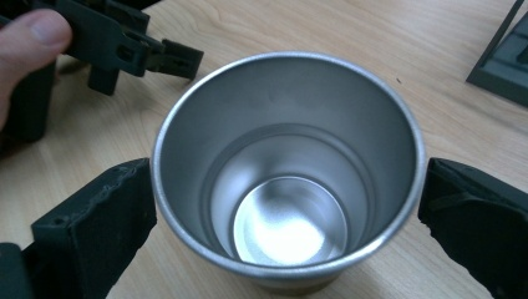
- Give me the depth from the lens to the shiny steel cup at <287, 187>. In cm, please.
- 15.3 centimeters.
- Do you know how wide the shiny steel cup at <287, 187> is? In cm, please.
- 7.6 centimeters.
